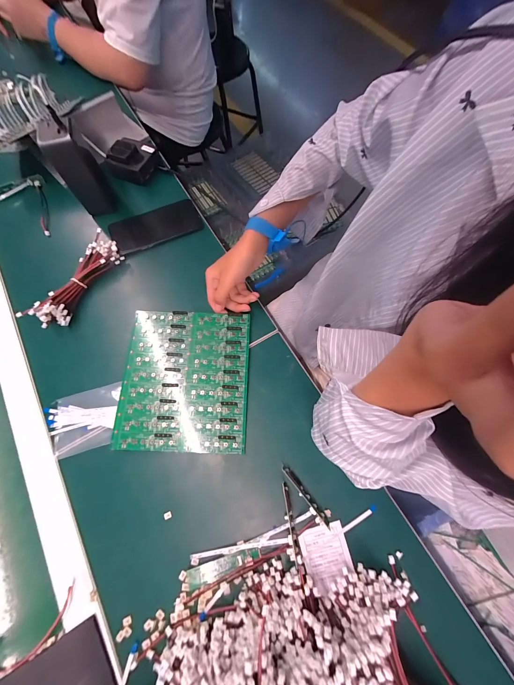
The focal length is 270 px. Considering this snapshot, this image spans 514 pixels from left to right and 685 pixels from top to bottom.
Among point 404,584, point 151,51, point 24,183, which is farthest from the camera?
point 151,51

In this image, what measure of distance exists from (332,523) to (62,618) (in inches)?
12.59

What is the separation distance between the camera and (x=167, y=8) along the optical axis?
1.890 feet

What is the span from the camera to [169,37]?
0.621 metres

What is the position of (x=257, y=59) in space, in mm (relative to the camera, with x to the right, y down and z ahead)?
(1, -1669, 1597)

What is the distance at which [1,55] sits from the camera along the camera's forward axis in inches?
24.37

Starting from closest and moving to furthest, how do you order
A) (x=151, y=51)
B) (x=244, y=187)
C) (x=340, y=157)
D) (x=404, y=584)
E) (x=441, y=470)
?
1. (x=441, y=470)
2. (x=404, y=584)
3. (x=340, y=157)
4. (x=151, y=51)
5. (x=244, y=187)

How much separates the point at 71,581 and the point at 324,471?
321mm

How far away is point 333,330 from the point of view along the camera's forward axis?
0.334m

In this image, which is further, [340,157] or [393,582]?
[340,157]

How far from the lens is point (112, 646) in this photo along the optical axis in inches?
11.39

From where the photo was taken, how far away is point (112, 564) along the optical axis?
31.5 cm

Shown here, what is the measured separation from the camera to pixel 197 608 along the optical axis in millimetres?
304

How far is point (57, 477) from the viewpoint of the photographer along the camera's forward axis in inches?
13.53

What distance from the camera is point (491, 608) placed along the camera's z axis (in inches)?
20.29

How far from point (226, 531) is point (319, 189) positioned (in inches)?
18.41

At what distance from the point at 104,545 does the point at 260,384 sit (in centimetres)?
26.7

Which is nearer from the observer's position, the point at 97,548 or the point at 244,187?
the point at 97,548

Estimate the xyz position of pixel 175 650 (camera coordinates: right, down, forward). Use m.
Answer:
(-0.084, 0.318, 0.279)

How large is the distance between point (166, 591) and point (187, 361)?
0.269m

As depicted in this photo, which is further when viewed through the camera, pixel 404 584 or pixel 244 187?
pixel 244 187

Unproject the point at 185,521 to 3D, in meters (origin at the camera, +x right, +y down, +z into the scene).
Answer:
(-0.088, 0.222, 0.335)

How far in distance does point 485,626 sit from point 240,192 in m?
1.205
